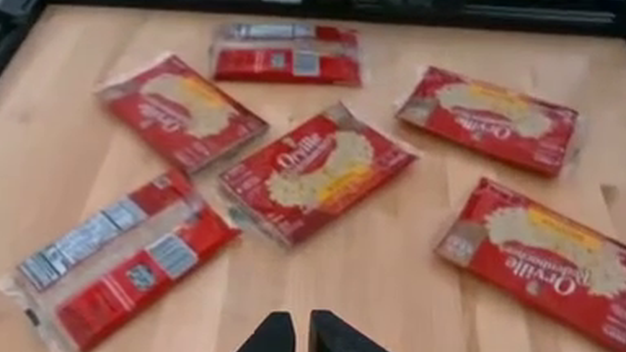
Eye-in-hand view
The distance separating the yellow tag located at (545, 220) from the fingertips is 412 mm.
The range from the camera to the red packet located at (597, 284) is 410 mm.
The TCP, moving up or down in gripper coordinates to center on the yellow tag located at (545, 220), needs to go 80 mm down.
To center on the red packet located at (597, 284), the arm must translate right.
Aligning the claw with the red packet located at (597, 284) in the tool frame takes 254 mm to the right and 116 mm down.
